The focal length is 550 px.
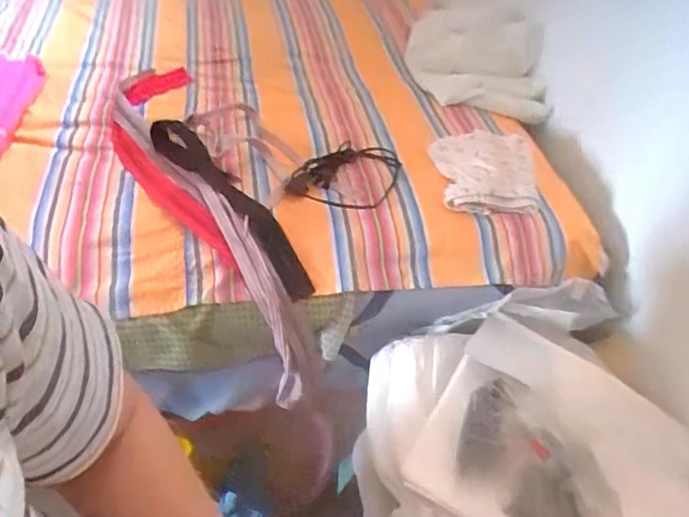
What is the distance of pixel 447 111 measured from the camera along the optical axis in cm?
87.4

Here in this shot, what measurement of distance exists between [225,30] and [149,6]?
0.16 m

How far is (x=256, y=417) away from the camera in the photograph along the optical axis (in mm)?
822

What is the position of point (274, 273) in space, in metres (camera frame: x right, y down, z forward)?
(-0.082, 0.018, 0.643)

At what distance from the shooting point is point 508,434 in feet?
1.82

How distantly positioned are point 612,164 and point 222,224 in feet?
2.69

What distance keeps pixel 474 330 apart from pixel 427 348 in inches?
3.41

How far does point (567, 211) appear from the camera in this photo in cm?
69.4

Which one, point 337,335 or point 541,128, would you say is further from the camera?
point 541,128

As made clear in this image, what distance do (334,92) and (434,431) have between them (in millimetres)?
615

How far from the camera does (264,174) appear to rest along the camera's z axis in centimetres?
73.2

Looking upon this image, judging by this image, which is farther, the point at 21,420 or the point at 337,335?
the point at 337,335

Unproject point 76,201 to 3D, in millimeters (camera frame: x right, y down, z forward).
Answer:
(-335, -72, 685)

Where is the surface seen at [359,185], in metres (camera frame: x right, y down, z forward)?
(0.020, -0.096, 0.723)

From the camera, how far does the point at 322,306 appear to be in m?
0.64

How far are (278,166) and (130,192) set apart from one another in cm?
19.2

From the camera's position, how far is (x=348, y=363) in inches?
29.15

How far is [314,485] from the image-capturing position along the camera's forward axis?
0.84m

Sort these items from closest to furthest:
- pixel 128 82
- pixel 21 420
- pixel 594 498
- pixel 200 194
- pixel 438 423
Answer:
1. pixel 21 420
2. pixel 594 498
3. pixel 438 423
4. pixel 200 194
5. pixel 128 82

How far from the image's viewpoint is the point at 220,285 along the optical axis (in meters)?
0.64

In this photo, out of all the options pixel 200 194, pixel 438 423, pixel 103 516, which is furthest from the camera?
pixel 200 194

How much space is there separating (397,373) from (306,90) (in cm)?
52.8

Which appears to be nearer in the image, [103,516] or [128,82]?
[103,516]
